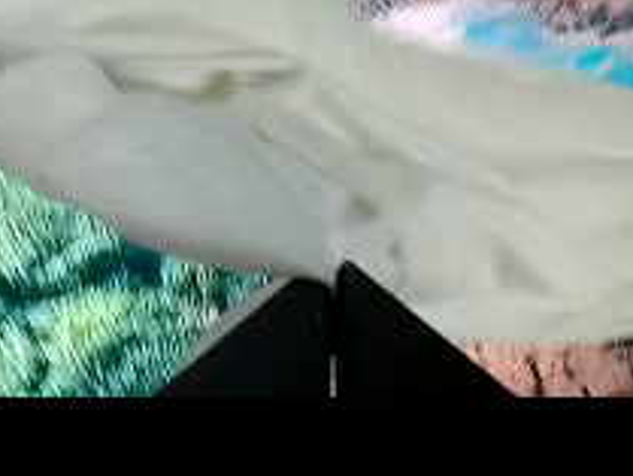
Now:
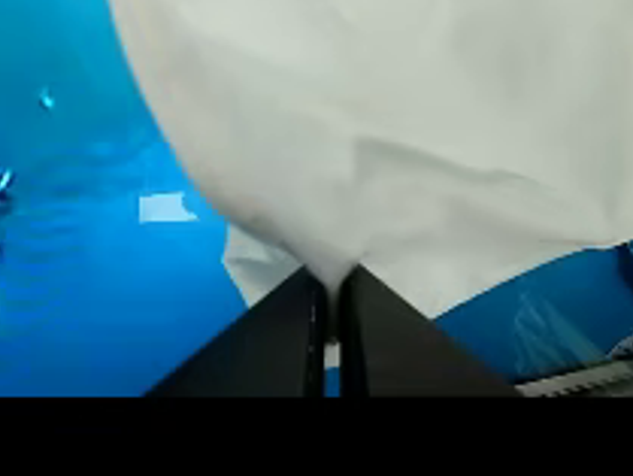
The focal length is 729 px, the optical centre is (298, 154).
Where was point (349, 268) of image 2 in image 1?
on the gripper
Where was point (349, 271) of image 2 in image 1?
on the gripper
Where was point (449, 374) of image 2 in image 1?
on the gripper
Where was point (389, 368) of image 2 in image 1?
on the gripper
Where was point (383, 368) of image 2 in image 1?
on the gripper
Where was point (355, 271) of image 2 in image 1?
on the gripper
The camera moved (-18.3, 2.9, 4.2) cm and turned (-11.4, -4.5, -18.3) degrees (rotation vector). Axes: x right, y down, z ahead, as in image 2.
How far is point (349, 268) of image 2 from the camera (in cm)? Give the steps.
In image 1: it moves with the camera, so can't triangulate
Depth by eye ≈ 15.3 cm
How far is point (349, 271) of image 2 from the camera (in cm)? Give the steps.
In image 1: it moves with the camera, so can't triangulate
Depth by eye ≈ 15.2 cm
